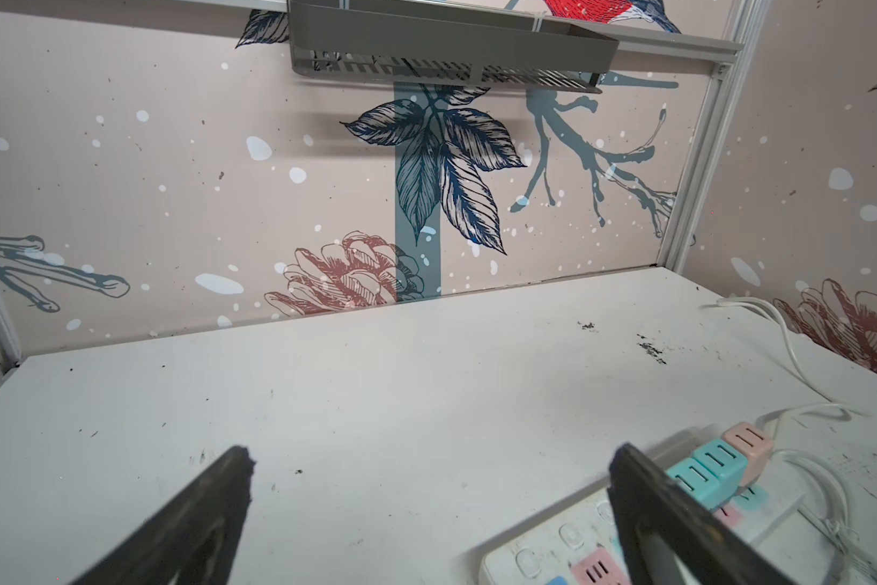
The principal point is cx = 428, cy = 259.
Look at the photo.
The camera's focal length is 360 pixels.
so where's the white power strip relative to the camera? x, y, z please, in centimetres, axes x right, y down, z forward.
[9.3, 20.6, 26.6]

What translation, in centimetres, carries the fingertip point onto the pink plug? Express it along the camera axes: x right, y down, z forward.
[27.3, 9.5, 21.8]

